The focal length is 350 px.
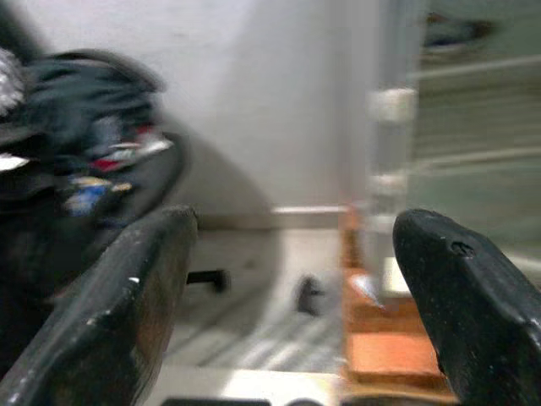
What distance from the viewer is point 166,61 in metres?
0.88

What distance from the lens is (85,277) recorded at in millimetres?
64

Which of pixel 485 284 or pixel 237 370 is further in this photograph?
pixel 237 370

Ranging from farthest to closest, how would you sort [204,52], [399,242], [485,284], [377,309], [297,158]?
1. [297,158]
2. [204,52]
3. [377,309]
4. [399,242]
5. [485,284]

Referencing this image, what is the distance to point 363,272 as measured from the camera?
78.1 cm

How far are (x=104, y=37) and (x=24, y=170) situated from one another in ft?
1.60

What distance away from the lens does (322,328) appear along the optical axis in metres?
0.90

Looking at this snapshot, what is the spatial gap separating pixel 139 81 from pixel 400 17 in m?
0.63

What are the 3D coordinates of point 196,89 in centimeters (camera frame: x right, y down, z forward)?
(-19.8, -30.8, 91.2)

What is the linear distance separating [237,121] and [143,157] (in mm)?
293

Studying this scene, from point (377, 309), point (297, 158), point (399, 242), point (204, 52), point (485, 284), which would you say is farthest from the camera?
point (297, 158)

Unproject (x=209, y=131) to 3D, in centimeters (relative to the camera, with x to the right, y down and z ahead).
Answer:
(-17.7, -21.0, 98.0)

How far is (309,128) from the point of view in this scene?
932 mm

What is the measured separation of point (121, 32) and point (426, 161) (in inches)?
30.56

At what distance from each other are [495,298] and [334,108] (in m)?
0.88

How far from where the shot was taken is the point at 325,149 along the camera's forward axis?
0.96 meters

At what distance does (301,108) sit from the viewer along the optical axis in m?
0.91

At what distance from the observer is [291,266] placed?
1.05m

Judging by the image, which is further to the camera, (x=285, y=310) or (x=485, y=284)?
(x=285, y=310)

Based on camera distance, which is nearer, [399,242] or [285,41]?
[399,242]

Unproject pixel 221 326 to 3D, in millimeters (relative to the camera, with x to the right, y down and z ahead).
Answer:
(-134, 331, 936)

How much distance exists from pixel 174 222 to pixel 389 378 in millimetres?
813

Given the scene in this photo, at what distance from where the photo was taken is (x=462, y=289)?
6.8 centimetres
